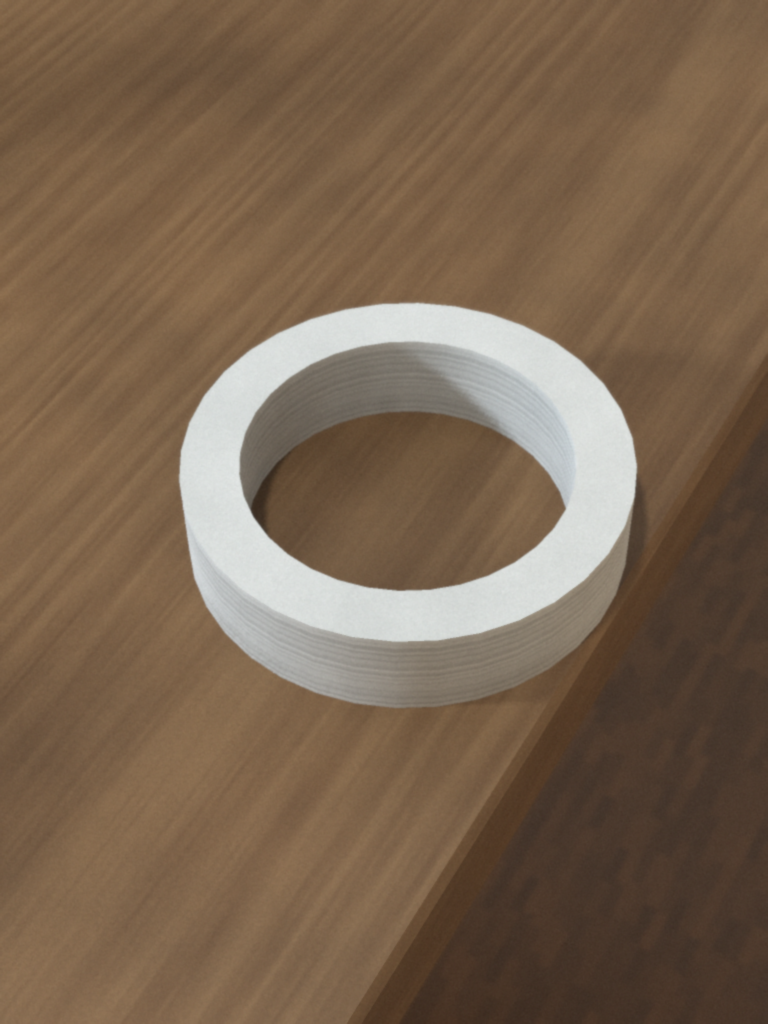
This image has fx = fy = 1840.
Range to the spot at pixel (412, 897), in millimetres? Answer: 368 mm
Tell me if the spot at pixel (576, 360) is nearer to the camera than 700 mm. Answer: Yep
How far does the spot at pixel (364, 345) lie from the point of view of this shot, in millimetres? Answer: 438 mm
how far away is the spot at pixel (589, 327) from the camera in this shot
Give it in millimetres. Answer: 476 mm
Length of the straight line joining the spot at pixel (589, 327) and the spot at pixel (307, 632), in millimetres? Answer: 135 mm
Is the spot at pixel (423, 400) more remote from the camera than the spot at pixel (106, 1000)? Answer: Yep
